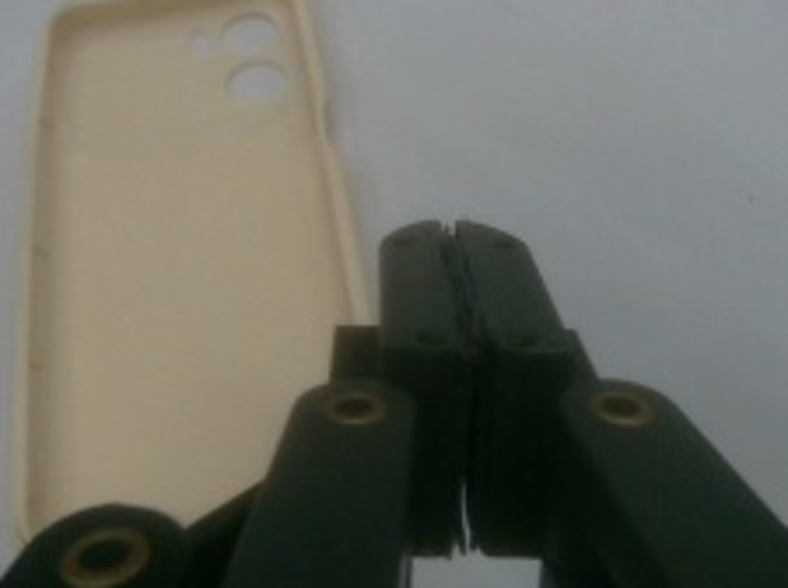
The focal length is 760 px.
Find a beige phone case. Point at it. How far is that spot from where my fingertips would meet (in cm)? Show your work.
Where the fingertips would meet: at (437, 274), depth ≈ 11.2 cm
Beige phone case: at (169, 246), depth ≈ 19.5 cm
Forward = object depth − fingertip depth = 19.5 − 11.2 = 8.3 cm
Right of the fingertips ≈ -6.2 cm
Down from the fingertips ≈ -0.2 cm
Straight-line distance = √(forward² + right² + down²) = √(8.3² + (-6.2)² + (-0.2)²) = 10.4 cm
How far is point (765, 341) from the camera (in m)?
0.172
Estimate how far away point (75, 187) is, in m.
0.207
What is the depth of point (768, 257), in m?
0.183
